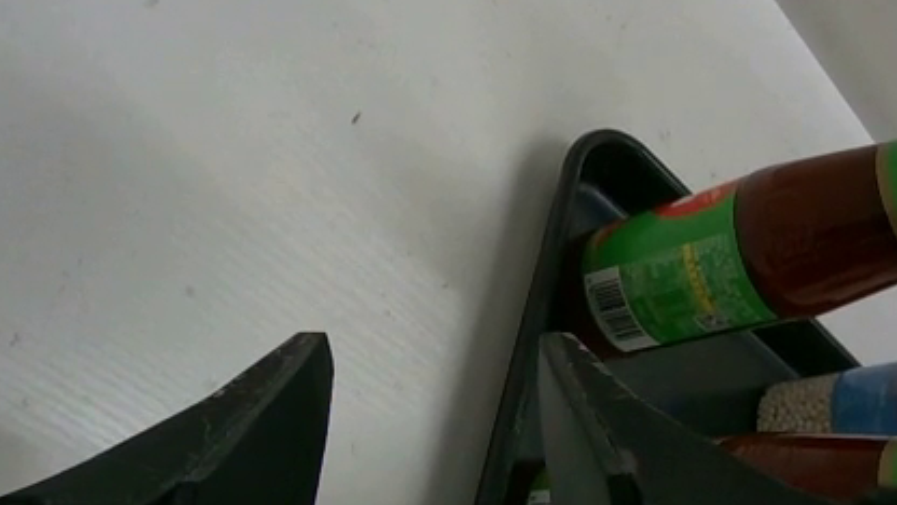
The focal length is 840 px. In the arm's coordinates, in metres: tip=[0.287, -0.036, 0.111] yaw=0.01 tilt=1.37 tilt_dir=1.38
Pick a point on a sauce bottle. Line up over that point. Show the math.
Sauce bottle: at (820, 214)
Going straight down, the gripper lands at: (174, 435)
Error right in the picture ~ 0.145 m
Error up in the picture ~ 0.069 m
Picture right, in the arm's axes = (cos(yaw), sin(yaw)) = (cos(0.01), sin(0.01)) = (1.000, 0.010)
Picture up, in the arm's axes = (-sin(yaw), cos(yaw)) = (-0.010, 1.000)
Move = error right * picture right + error up * picture up = 0.145 * (1.000, 0.010) + 0.069 * (-0.010, 1.000) = (0.144, 0.070) m
Target = tip + move = (0.287, -0.036) + (0.144, 0.070) = (0.431, 0.034) m
Length of the move = sqrt(0.144**2 + 0.070**2) = 0.160 m
Lined up to begin with (within 0.02 m)? 0.160 >= 0.02, so no
